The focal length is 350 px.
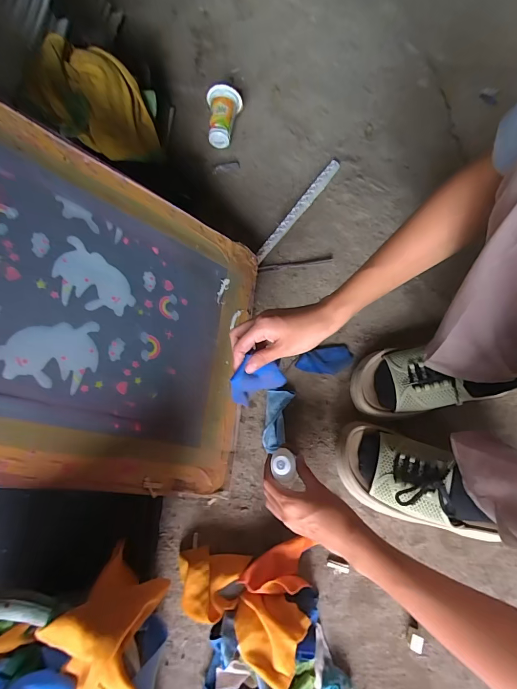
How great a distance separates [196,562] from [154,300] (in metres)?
0.330

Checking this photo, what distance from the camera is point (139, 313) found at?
0.419m

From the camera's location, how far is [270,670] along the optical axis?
372 mm

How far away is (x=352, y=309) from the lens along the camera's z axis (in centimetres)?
35.5

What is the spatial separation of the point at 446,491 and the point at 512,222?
1.039 feet

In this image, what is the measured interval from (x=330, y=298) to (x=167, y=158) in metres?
0.452

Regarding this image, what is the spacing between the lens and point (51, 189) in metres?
0.383

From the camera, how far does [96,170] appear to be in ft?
1.374

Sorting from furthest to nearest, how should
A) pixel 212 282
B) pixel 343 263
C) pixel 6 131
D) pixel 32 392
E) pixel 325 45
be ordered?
1. pixel 325 45
2. pixel 343 263
3. pixel 212 282
4. pixel 6 131
5. pixel 32 392

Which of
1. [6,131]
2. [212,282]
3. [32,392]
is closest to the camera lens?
[32,392]

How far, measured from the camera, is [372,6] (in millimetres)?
905

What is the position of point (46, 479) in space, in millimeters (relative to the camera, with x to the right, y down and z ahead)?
(-199, 126, 327)

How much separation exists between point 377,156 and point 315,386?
19.33 inches

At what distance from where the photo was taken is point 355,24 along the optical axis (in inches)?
33.39

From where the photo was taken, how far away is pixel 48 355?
1.142 ft

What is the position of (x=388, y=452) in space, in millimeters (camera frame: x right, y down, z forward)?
(165, 137, 444)

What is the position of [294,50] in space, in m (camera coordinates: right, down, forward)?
(0.084, -0.683, 0.809)

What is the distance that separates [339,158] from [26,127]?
21.01 inches

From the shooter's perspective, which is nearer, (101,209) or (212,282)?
(101,209)

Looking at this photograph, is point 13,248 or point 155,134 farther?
point 155,134

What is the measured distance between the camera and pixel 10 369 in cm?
32.5

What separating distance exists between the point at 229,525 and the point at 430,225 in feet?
1.421
